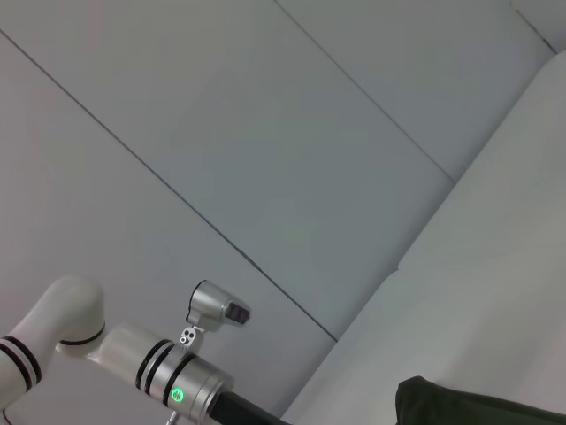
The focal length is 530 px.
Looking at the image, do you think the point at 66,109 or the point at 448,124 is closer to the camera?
the point at 66,109

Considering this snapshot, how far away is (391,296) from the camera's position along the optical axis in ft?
2.845

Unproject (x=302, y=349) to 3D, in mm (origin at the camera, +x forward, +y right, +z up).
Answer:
(903, 23, -226)

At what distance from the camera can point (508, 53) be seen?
1113 millimetres

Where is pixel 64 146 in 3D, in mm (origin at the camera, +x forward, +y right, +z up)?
(849, -352, 107)

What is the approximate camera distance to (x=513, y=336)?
0.525 metres

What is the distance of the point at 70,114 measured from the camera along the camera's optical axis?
859 millimetres

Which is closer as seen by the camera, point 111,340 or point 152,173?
point 111,340

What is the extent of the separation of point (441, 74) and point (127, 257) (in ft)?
2.255

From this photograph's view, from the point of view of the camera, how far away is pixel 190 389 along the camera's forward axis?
20.39 inches

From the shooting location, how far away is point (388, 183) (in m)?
0.996

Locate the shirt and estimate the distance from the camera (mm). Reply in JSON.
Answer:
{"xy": [469, 410], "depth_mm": 488}

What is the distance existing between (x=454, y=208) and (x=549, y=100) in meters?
0.254

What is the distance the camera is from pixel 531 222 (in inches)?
26.53

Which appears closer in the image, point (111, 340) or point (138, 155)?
point (111, 340)

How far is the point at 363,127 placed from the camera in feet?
3.282

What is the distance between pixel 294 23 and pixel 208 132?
0.269 metres

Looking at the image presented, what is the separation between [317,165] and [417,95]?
25.7 centimetres
